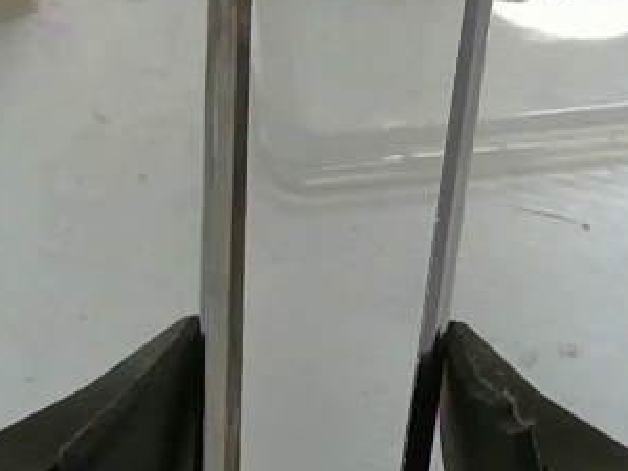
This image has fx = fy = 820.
- Now find how far point <620, 327> is from point <187, 271>.
a: 336 mm
b: 177 mm
c: 94 mm
- b: 177 mm
- Tell me the distance from the camera to point <620, 327>.
a: 463 mm
b: 305 mm
c: 702 mm
- b: 305 mm
- Point <187, 271> — depth?
a: 188 mm
b: 352 mm
- b: 352 mm
- distance from camera to point <442, 26>?
a: 77 mm
b: 159 mm
c: 329 mm
- c: 329 mm
- Can you tell how far point <580, 122> is from the camera?
a: 313 mm
b: 160 mm
- a: 313 mm
